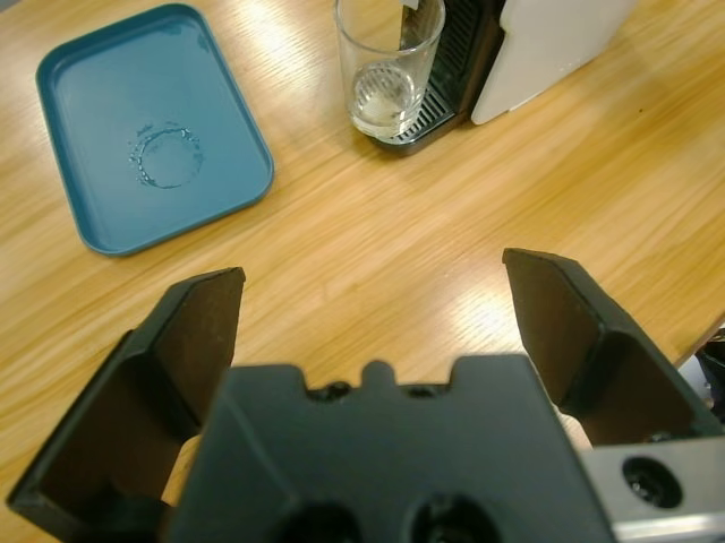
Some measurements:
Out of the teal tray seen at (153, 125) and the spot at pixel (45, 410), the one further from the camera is the teal tray seen at (153, 125).
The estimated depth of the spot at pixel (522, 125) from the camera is 0.33m.
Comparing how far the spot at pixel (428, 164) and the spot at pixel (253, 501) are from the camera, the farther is the spot at pixel (428, 164).
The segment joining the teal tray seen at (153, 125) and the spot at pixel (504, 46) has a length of 0.30m.
